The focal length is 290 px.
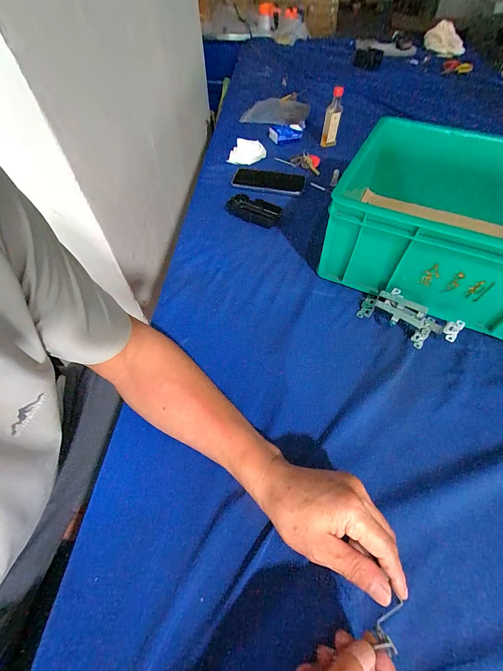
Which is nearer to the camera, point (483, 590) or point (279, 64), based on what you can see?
point (483, 590)

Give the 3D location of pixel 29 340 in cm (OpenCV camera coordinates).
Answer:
(-17.9, 0.4, 23.4)

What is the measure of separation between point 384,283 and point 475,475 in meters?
0.276

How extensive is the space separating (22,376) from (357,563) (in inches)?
12.22

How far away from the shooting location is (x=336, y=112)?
69.3cm

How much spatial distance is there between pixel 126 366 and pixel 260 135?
0.764m

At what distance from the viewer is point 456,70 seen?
41.74 inches

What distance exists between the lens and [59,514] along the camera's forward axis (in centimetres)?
40.7

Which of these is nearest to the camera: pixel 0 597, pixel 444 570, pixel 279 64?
pixel 444 570

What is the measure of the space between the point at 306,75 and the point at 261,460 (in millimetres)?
1311

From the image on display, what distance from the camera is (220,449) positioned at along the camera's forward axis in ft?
0.983

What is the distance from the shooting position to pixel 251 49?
111.2 cm

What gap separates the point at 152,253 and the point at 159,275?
0.250ft

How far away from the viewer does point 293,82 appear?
3.741ft

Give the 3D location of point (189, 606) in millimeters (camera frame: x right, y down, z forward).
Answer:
(-59, 260, 279)

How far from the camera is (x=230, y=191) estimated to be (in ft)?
2.070

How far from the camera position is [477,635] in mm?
255

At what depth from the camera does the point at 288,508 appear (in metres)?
0.254

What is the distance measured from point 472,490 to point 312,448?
0.174m

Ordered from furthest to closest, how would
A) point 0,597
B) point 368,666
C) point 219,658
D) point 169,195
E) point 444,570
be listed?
point 169,195 → point 0,597 → point 444,570 → point 219,658 → point 368,666

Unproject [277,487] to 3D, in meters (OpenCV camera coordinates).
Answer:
(0.024, 0.141, 0.270)

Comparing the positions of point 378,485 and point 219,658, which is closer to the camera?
point 219,658
